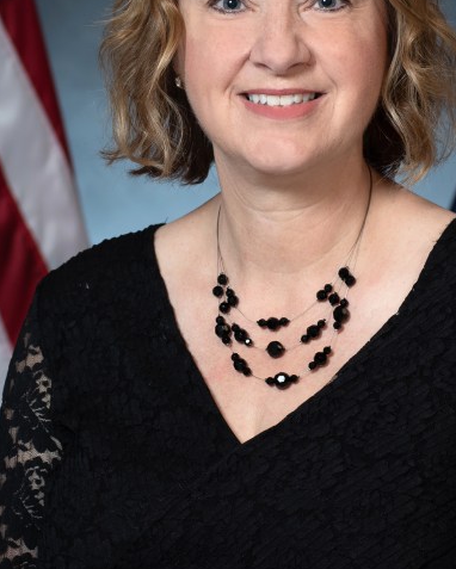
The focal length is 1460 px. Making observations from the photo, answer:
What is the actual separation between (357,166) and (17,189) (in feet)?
3.29

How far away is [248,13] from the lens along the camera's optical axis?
2.18 m

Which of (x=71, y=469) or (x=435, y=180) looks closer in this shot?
(x=71, y=469)

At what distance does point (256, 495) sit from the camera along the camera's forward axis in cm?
212

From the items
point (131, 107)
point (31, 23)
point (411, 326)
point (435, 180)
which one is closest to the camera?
point (411, 326)

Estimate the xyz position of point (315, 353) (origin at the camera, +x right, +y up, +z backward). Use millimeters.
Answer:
(134, -105, -2232)

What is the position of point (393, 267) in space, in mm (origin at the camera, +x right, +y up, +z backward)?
(254, 26, -2237)

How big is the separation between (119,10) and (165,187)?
1.79m

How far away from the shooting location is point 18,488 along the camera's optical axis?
2.35 m

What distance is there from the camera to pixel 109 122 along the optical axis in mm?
2736

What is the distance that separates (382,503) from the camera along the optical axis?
6.79 feet

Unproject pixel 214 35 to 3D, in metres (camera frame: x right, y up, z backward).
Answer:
(-0.02, 0.38, -2.20)

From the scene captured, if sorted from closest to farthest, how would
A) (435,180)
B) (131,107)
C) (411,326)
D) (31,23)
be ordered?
(411,326) < (131,107) < (31,23) < (435,180)

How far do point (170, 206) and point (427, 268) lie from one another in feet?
7.08

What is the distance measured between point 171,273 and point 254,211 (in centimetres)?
23

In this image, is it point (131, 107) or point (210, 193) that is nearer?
point (131, 107)

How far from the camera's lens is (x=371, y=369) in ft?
7.02

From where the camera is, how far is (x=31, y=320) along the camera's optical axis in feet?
8.04

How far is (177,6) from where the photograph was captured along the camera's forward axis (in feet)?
7.59

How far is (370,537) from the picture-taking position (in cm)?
206

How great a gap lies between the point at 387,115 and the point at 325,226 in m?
0.24

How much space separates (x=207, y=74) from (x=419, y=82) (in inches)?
13.5
